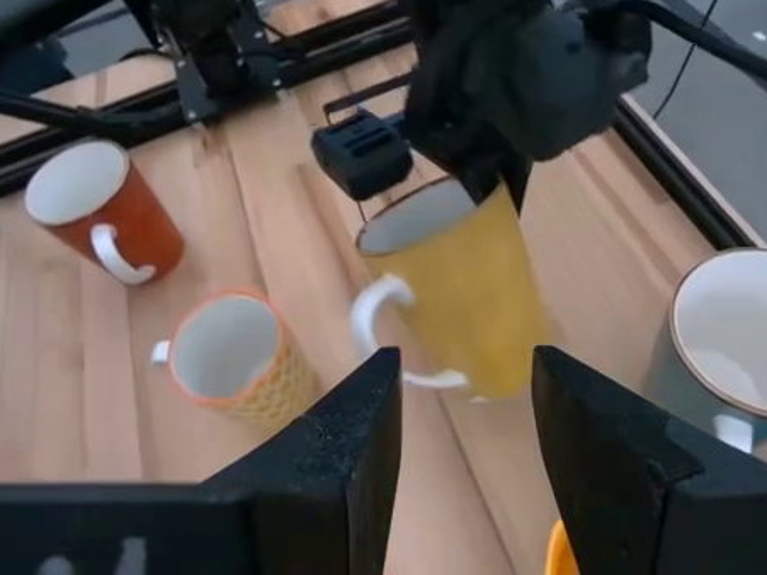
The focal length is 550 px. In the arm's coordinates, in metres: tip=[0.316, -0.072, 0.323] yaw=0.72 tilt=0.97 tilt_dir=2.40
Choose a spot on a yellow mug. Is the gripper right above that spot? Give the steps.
Yellow mug: at (460, 295)
Spot straight below the gripper: (514, 569)
Offset right in the picture: about -0.014 m
Offset up in the picture: about 0.110 m
Picture right, in the arm's axes = (cos(yaw), sin(yaw)) = (cos(0.72), sin(0.72)) = (0.752, 0.659)
Picture up, in the arm's axes = (-sin(yaw), cos(yaw)) = (-0.659, 0.752)
Move = offset right * picture right + offset up * picture up = -0.014 * (0.752, 0.659) + 0.110 * (-0.659, 0.752) = (-0.083, 0.073) m
Target = tip + move = (0.316, -0.072) + (-0.083, 0.073) = (0.233, 0.001) m
Length of the move = sqrt((-0.083)^2 + 0.073^2) = 0.111 m
Lined up (within 0.02 m)? 0.111 >= 0.02, so no
